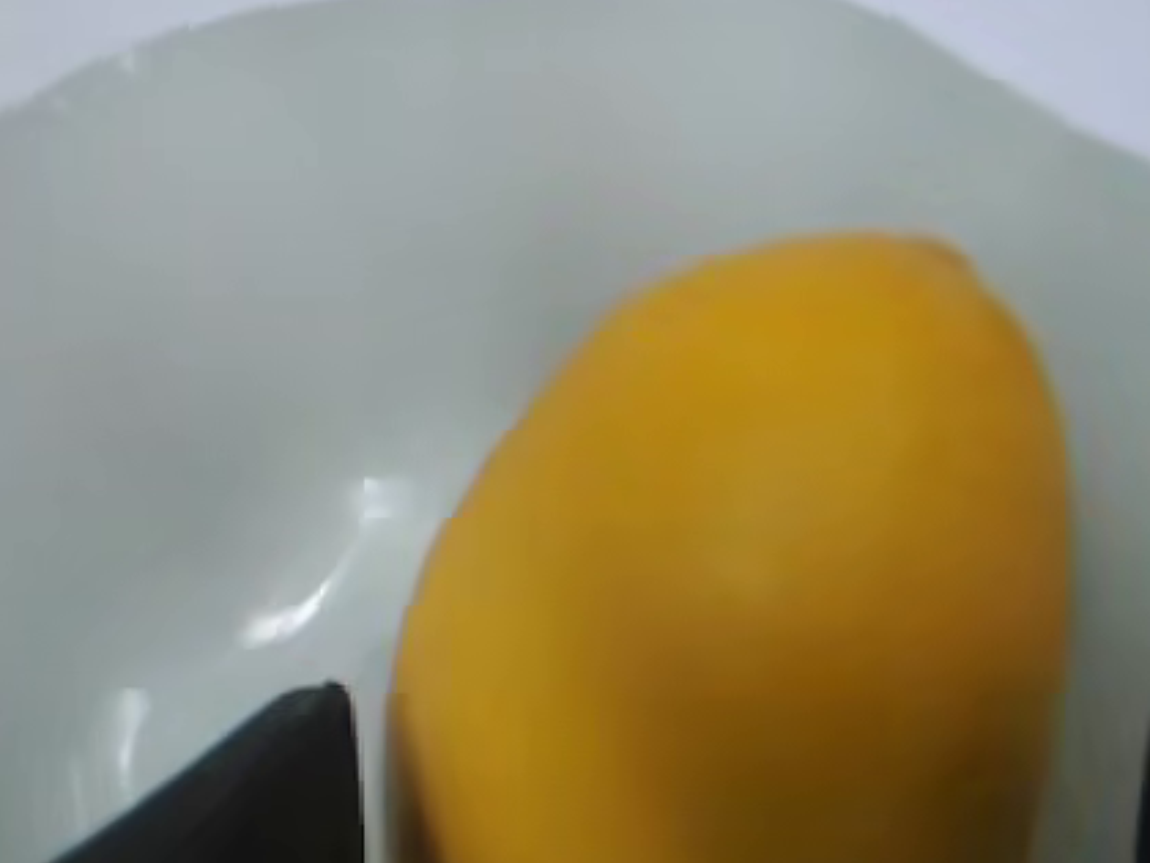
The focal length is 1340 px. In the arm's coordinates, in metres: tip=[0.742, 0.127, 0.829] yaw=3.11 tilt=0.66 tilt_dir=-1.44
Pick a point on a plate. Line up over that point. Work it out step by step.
Plate: pixel (143, 310)
Going straight down, the gripper lands at: (740, 779)
Error right in the image ~ -0.069 m
Error up in the image ~ 0.051 m
Image right, in the arm's axes = (cos(yaw), sin(yaw)) = (cos(3.11), sin(3.11)) = (-1.000, 0.032)
Image up, in the arm's axes = (-sin(yaw), cos(yaw)) = (-0.032, -1.000)
Move = error right * image right + error up * image up = -0.069 * (-1.000, 0.032) + 0.051 * (-0.032, -1.000) = (0.067, -0.053) m
Goal = tip + move = (0.742, 0.127) + (0.067, -0.053) = (0.809, 0.074) m
Length of the move = sqrt(0.067**2 + (-0.053)**2) = 0.085 m
Lined up already (within 0.02 m)? 0.085 >= 0.02, so no
